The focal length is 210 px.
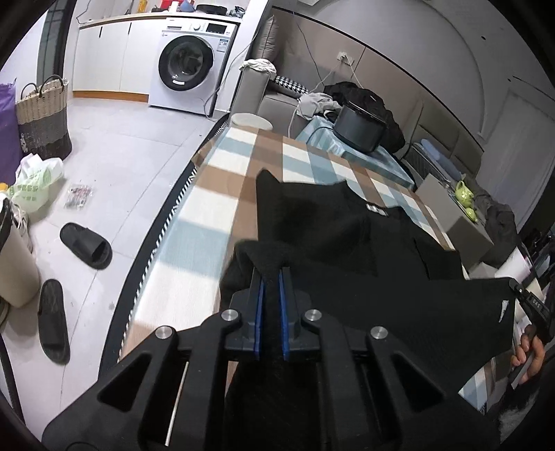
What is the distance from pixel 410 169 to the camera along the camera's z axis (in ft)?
7.13

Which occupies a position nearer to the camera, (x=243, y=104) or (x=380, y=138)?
(x=380, y=138)

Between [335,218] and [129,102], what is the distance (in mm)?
2375

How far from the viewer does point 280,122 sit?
1573mm

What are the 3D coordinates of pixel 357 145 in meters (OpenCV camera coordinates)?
(0.496, -0.414, 1.103)

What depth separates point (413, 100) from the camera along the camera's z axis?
76.84 inches

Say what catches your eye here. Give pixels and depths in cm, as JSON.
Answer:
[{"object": "small white label", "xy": [376, 209], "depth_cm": 44.2}, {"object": "checked counter", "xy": [215, 194], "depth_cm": 31.2}, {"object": "black garment", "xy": [347, 250], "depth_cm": 30.9}]

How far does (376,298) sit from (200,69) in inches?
75.65

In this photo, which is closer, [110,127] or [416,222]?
[416,222]

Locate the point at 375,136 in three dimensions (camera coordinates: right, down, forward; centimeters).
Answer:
(60.3, -46.9, 105.1)

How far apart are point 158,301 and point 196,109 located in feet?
6.44

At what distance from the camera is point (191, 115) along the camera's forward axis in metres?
1.72

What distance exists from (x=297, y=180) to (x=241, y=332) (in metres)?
0.37

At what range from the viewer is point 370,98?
5.295ft

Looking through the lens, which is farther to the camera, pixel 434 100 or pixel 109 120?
pixel 434 100

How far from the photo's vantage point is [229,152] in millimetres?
415

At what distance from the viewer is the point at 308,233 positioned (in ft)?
0.98

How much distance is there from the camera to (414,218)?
1.694 ft
